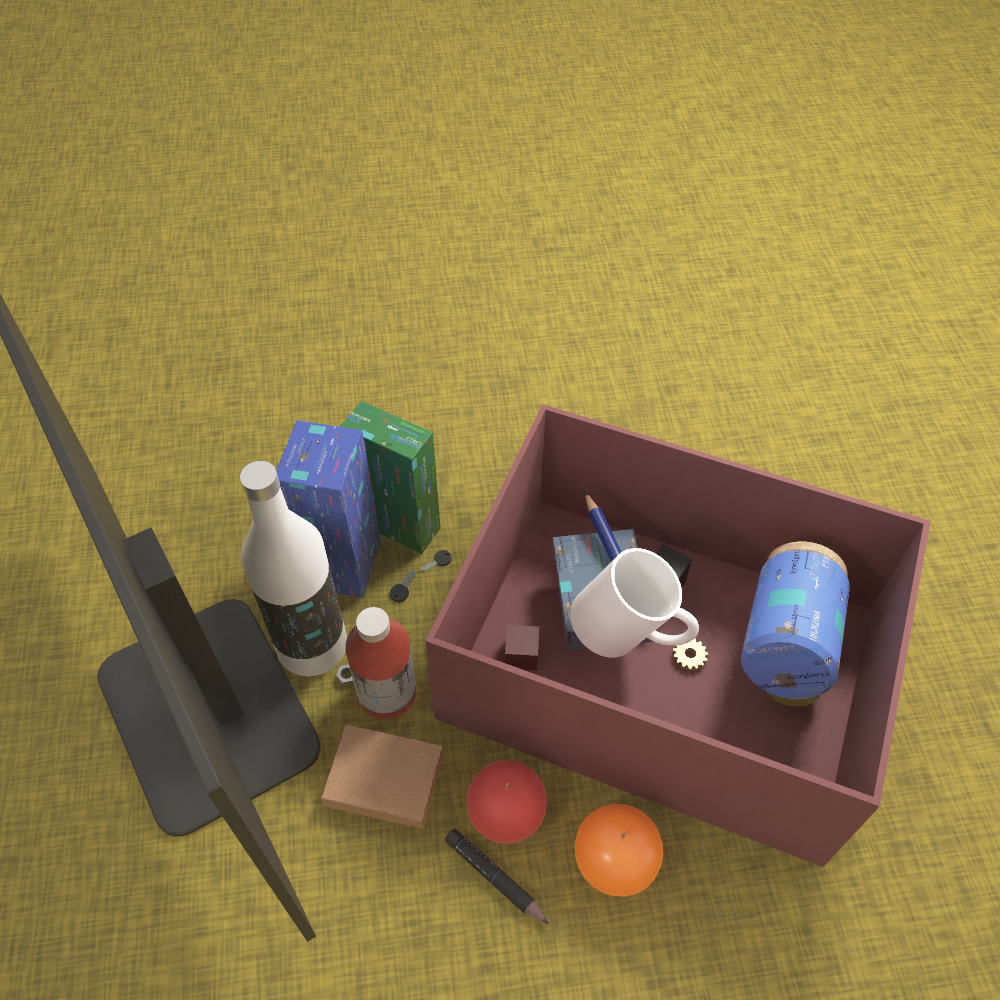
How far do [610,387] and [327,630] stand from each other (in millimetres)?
512

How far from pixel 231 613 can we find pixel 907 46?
1.531 m

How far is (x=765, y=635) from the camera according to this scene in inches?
36.06

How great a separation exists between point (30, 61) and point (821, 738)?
65.99 inches

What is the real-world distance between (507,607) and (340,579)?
18.5 centimetres

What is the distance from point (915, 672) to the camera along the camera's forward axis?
3.476 feet

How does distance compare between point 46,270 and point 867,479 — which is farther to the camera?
point 46,270

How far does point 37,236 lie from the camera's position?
4.800 feet

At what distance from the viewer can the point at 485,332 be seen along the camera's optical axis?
4.434ft

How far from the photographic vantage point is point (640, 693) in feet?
3.416

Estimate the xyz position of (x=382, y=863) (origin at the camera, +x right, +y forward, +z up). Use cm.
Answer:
(-11.1, 94.2, -34.2)

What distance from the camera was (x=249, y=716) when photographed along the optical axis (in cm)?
101.7

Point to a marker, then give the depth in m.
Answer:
(602,529), 1.041 m

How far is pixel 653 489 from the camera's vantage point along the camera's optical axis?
3.552ft

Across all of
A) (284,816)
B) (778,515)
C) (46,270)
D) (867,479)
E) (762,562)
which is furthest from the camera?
(46,270)

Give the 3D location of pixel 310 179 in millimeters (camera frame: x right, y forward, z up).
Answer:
(-292, 1543, 494)

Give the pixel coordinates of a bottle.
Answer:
[381,664]

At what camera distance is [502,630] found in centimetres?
108.4

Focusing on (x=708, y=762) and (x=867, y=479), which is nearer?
(x=708, y=762)
